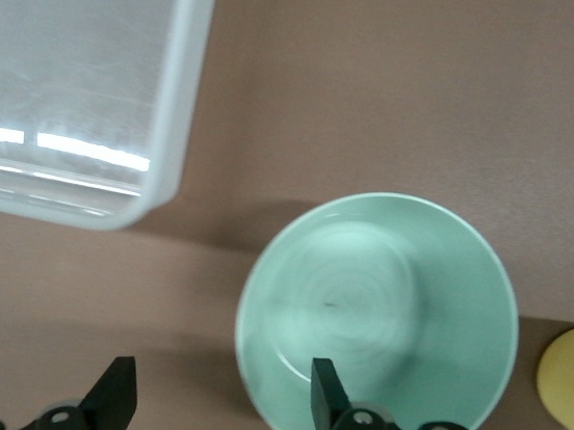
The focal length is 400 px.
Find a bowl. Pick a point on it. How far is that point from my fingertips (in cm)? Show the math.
Where the fingertips would meet: at (222, 390), depth ≈ 16.4 cm
Bowl: at (379, 306), depth ≈ 21.2 cm
Ahead = object depth - fingertip depth = 21.2 - 16.4 = 4.8 cm
Right of the fingertips ≈ 8.0 cm
Down from the fingertips ≈ -2.6 cm
Straight-line distance = √(ahead² + right² + down²) = √(4.8² + 8.0² + (-2.6)²) = 9.7 cm
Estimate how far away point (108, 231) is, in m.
0.205
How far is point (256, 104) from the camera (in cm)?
20.4
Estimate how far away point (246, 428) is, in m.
0.212
